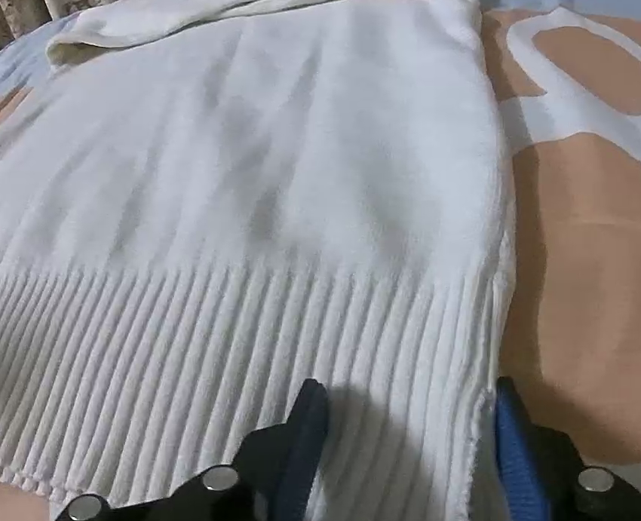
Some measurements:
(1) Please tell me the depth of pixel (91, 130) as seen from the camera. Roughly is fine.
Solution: 27 cm
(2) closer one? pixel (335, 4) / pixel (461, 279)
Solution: Pixel (461, 279)
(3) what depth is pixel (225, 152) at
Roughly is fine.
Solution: 21 cm
